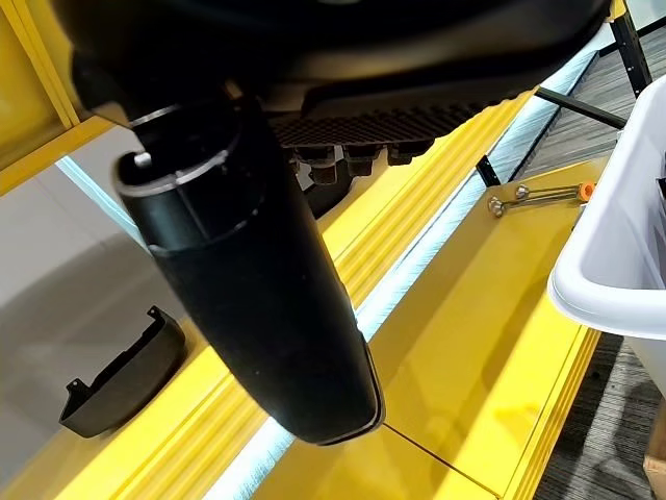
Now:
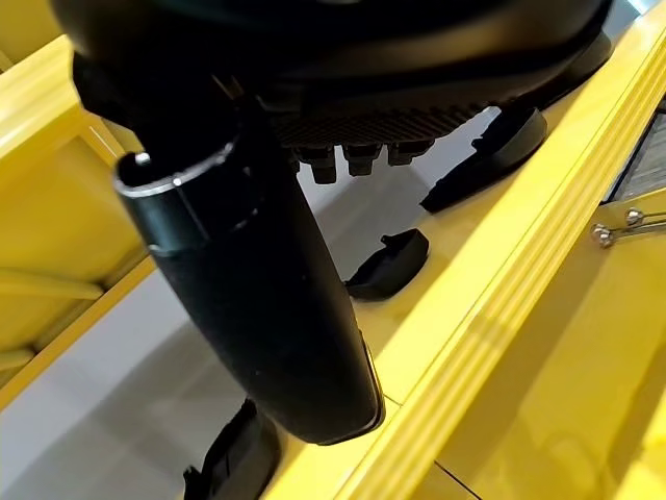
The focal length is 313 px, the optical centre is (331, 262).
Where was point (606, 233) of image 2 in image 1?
[499, 205]
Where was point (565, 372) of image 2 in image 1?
[454, 313]
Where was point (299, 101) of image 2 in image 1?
on the gripper
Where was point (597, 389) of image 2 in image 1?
[477, 324]
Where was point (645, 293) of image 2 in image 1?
[522, 251]
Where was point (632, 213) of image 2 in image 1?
[520, 188]
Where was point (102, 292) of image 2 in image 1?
out of view
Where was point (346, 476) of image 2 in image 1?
hidden
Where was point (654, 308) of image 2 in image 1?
[526, 262]
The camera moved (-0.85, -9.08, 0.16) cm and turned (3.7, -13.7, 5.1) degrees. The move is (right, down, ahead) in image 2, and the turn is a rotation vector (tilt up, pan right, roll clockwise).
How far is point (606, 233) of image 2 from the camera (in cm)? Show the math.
Match in image 1: (499, 205)
Lens distortion: small
Corrected for the turn = (499, 205) rotated by (-3.7, 13.7, -5.1) degrees = (602, 197)
Disparity in y = 197 - 233 = -36 px
Pixels from centre = 197 - 262 = -65 px
Depth = (focal length * move down - pixels from centre * move ahead) / disparity = (313 * (-9.08) - (-65) * 0.16) / (-36) = (-2842.04 - (-10.4)) / (-36) = -2831.64 / (-36) = 78.7 cm
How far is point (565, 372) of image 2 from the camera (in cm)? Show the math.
Match in image 1: (454, 313)
Lens distortion: small
Corrected for the turn = (454, 313) rotated by (-3.7, 13.7, -5.1) degrees = (560, 326)
Disparity in y = 326 - 372 = -46 px
Pixels from centre = 326 - 262 = 64 px
Depth = (focal length * move down - pixels from centre * move ahead) / disparity = (313 * (-9.08) - 64 * 0.16) / (-46) = (-2842.04 - 10.24) / (-46) = -2852.28 / (-46) = 62.0 cm
